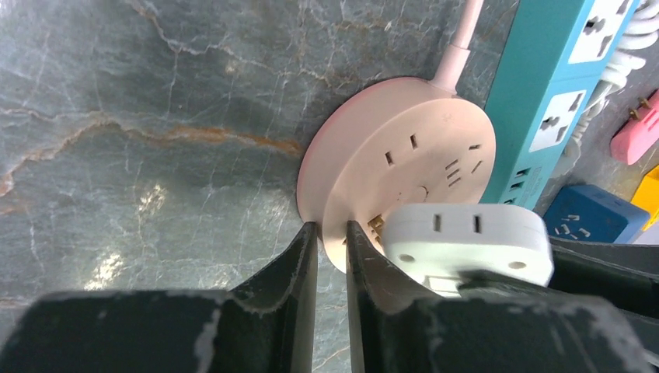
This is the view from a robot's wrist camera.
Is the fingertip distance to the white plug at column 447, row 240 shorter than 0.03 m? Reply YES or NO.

NO

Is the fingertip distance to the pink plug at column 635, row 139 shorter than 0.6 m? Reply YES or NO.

YES

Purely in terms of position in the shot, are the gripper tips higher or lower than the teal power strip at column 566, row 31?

lower

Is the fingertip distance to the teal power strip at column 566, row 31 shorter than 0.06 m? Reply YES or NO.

NO

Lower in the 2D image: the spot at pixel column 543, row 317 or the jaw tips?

the spot at pixel column 543, row 317

